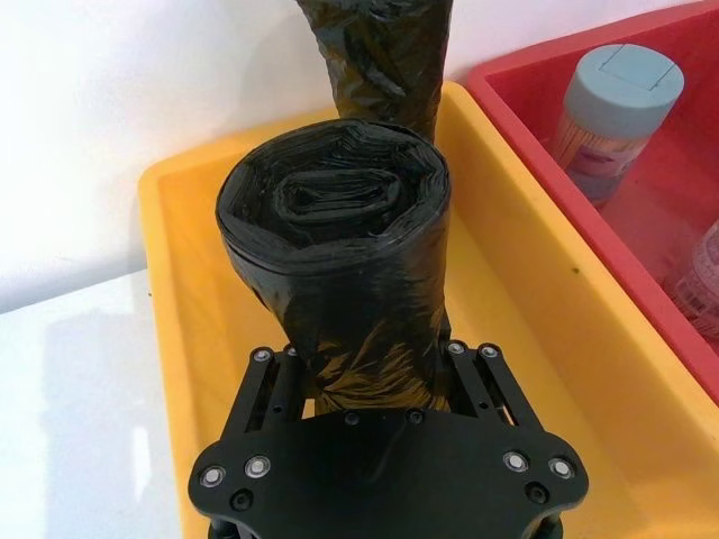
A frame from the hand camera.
Estimate depth: the garbage bag seen at [337, 212].
Answer: 11.8 cm
Is it the point at [300, 117] or the point at [408, 28] that's closer to the camera?
Answer: the point at [408, 28]
Give the depth of the point at [586, 518] relative to the camera.
Answer: 19.5 cm
If I'm looking through this camera, how far away is the point at [555, 352]?
Answer: 22.3 cm
Distance between the point at [616, 229] and the garbage bag seen at [337, 212] please
Answer: 22.8 cm
the point at [591, 332] or the point at [616, 229] nearer to camera
Answer: the point at [591, 332]
Calculate the distance from the point at [586, 518] to the point at [63, 243].
Answer: 31.4 cm
